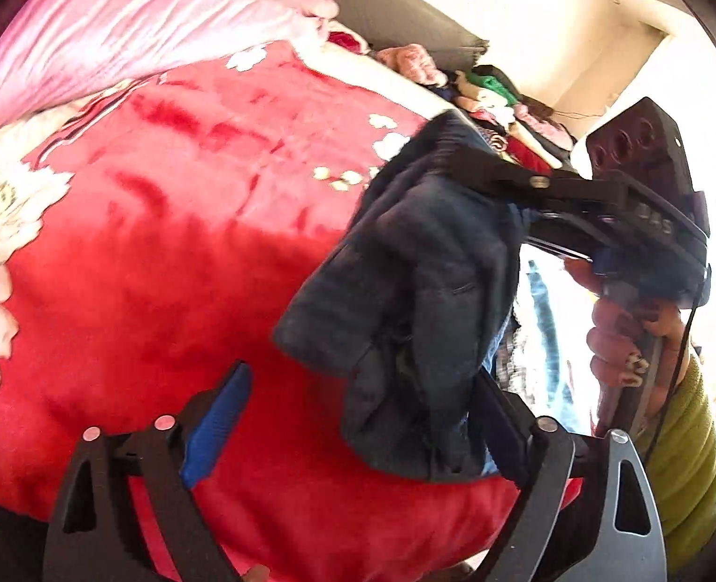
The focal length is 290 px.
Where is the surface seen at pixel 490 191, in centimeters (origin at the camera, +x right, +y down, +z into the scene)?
(5.2, -3.9, 10.0)

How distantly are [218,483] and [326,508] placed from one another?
5.0 cm

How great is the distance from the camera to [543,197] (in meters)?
0.093

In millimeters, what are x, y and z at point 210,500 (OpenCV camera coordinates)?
(-61, 87, 84)

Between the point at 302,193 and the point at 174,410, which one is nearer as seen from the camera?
the point at 174,410

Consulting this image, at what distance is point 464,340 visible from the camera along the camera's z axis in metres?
0.097

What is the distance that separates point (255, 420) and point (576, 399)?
13.91 inches

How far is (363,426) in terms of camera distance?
108 mm

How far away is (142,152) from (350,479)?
260mm

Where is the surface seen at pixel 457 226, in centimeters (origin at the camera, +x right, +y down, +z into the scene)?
(3.5, -2.2, 9.5)

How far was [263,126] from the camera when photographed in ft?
0.783

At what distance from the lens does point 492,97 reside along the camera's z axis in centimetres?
136.3

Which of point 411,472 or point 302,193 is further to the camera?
point 302,193

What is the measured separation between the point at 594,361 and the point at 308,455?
179 mm

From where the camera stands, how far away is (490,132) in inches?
56.01

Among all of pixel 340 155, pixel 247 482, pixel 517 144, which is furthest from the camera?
pixel 517 144

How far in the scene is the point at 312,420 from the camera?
12.9 cm

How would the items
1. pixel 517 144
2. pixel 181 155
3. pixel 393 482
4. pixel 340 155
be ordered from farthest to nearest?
1. pixel 517 144
2. pixel 340 155
3. pixel 181 155
4. pixel 393 482

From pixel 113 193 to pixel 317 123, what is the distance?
0.228 meters

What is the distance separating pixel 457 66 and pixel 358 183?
2047 millimetres

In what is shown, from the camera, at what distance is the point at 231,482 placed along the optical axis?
0.305ft

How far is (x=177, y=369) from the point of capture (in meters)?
0.109

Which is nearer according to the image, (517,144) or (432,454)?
(432,454)
